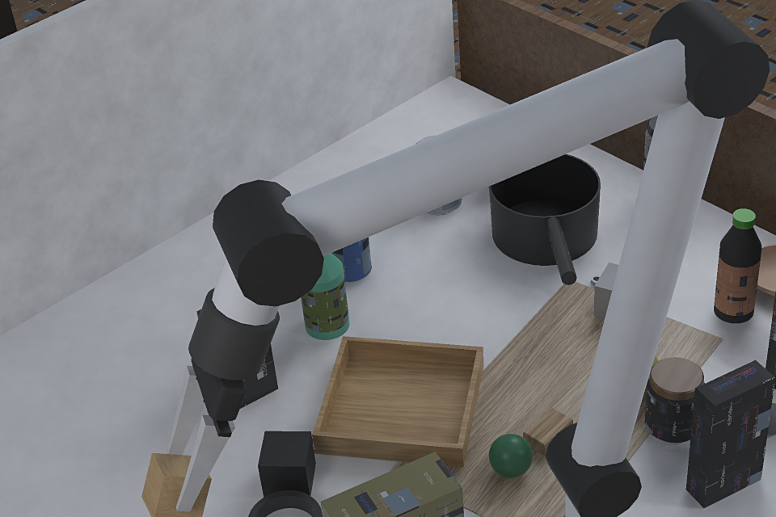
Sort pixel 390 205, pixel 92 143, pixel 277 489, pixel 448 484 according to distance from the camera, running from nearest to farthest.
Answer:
pixel 390 205
pixel 448 484
pixel 277 489
pixel 92 143

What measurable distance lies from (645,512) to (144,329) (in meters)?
0.795

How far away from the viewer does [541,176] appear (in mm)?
2257

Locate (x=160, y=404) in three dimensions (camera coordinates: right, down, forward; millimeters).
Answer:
(-320, 205, 1990)

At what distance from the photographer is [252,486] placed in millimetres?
1858

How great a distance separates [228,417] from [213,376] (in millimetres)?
40

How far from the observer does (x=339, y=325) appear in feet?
6.758

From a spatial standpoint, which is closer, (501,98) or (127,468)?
(127,468)

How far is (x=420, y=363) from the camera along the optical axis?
6.593ft

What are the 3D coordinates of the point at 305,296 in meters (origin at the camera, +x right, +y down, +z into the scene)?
(-0.119, 0.054, 2.028)

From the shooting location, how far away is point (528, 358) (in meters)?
2.006

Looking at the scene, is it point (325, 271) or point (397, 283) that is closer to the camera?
point (325, 271)

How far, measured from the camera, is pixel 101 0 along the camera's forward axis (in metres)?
1.994

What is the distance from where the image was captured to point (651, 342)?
148.2 centimetres

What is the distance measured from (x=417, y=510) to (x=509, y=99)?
108.1cm

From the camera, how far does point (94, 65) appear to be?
2.033 meters

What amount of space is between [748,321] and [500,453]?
46.7 cm
